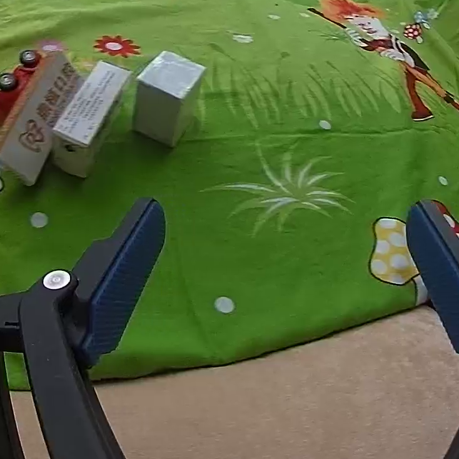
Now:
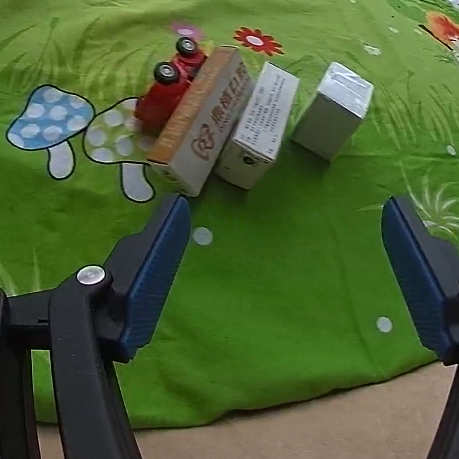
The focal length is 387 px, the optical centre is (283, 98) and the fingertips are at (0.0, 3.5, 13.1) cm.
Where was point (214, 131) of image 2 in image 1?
[42, 126]
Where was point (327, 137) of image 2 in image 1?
[158, 122]
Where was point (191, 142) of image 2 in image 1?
[18, 136]
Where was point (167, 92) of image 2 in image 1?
[7, 98]
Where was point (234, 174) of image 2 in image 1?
[67, 164]
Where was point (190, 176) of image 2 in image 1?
[22, 166]
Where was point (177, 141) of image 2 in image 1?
[5, 136]
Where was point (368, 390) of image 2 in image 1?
[207, 373]
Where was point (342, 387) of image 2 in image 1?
[174, 367]
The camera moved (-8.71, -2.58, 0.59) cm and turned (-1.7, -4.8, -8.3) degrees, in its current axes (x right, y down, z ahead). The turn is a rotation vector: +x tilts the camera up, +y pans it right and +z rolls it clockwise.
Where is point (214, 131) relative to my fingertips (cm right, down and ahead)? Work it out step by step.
Same point in image 1: (42, 126)
Lens distortion: too large to triangulate
Depth ≈ 19.6 cm
Right of the camera = (x - centre x) · depth / focal length = (214 - 283) · 19.6 / 387 = -3.5 cm
Down from the camera = (y - centre y) · depth / focal length = (131 - 98) · 19.6 / 387 = 1.7 cm
Offset = (right, down, depth) - fingertips = (-3.5, 1.7, 19.6) - (0.0, 3.5, 13.1) = (-3.5, -1.8, 6.5) cm
Would the fingertips close on that exact spot? no
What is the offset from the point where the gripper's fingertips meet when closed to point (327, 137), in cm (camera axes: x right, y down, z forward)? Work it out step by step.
Same point in image 1: (158, 122)
Lens distortion: small
Corrected for the turn = (158, 122) rotated by (1.7, 4.8, 8.3) degrees = (192, 95)
Parallax in x = 192 - 327 = -135 px
Pixels from centre = 192 - 283 = -91 px
Depth = (focal length · move right - pixels from centre · move ahead) / parallax = (387 · (-8.71) - (-91) · 0.59) / (-135) = (-3370.77 - (-53.69)) / (-135) = -3317.08 / (-135) = 24.6 cm
Right of the camera = (x - centre x) · depth / focal length = (327 - 283) · 24.6 / 387 = 2.8 cm
Down from the camera = (y - centre y) · depth / focal length = (137 - 98) · 24.6 / 387 = 2.5 cm
Offset = (right, down, depth) - fingertips = (2.8, 2.5, 24.6) - (0.0, 3.5, 13.1) = (2.8, -1.0, 11.5) cm
Would the fingertips close on that exact spot? no
